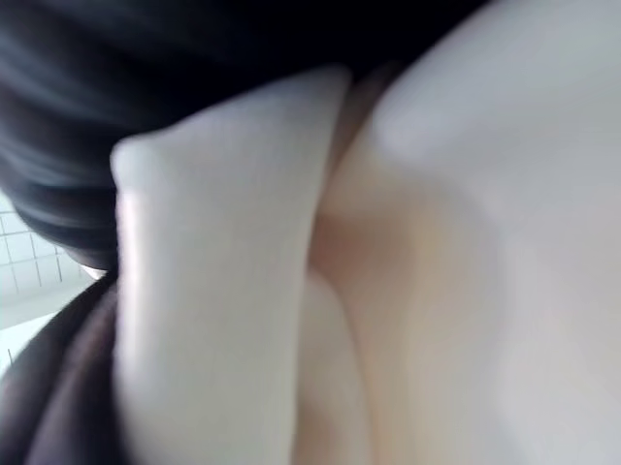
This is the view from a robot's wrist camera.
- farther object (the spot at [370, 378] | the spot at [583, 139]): The spot at [370, 378].
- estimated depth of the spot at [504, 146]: 6.1cm.
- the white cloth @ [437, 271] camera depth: 7.9cm.
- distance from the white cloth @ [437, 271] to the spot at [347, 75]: 5.4cm.
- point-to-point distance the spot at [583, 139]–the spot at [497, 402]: 6.4cm.
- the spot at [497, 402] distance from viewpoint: 7.4cm.
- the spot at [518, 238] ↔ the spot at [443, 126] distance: 3.1cm.
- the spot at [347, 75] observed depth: 6.3cm.
